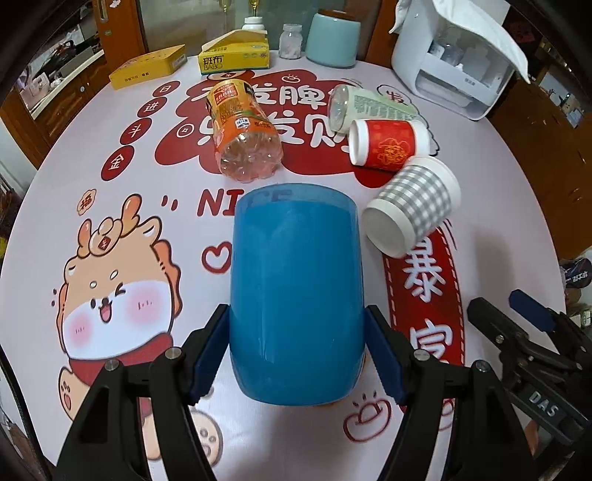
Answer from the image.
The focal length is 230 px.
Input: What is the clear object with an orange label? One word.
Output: Bottle
Input: How far is the orange drink bottle at 242,130 from where the picture was taken (cm)? Digits only.
Output: 16.7
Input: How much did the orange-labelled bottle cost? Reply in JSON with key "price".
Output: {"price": "can't tell from the photo"}
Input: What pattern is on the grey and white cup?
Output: Gingham checks
